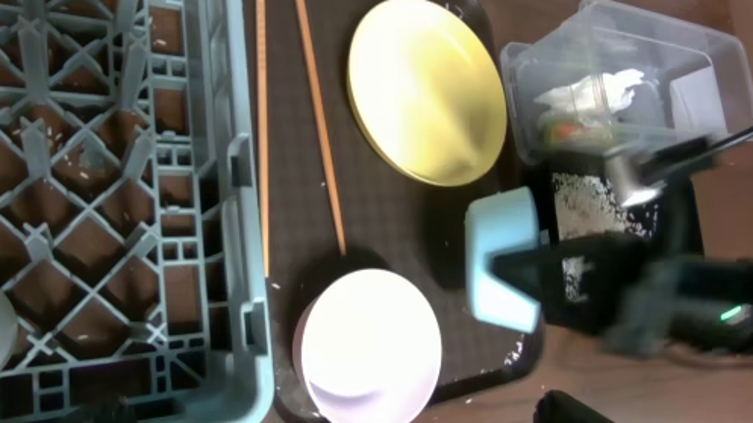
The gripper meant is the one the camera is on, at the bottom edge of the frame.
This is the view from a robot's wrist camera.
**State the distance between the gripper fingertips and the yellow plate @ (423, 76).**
Around 44.1 centimetres

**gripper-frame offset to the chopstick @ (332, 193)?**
0.4 centimetres to the right, 7.1 centimetres down, 32.0 centimetres forward

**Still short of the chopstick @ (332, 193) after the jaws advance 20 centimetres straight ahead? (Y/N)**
Y

